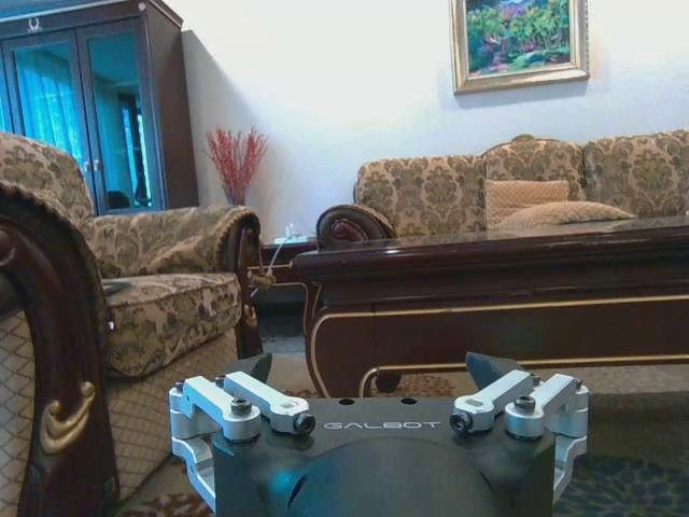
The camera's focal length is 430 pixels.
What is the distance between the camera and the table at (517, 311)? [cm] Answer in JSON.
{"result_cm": 66.9}
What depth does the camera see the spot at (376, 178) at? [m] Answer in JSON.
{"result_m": 2.559}
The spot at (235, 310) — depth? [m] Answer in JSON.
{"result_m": 1.290}
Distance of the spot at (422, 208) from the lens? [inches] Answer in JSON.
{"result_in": 97.9}
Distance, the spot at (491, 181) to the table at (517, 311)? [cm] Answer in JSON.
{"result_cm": 193.8}
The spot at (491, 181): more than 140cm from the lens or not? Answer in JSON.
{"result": true}
